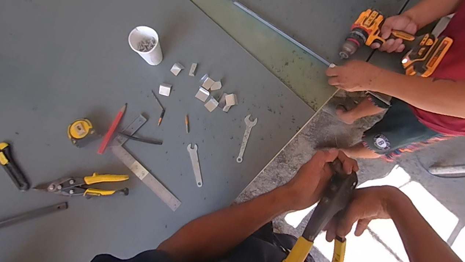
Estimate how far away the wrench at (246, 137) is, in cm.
61.9
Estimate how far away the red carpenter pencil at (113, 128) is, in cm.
61.1
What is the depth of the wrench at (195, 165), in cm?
60.3
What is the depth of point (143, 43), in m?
0.589
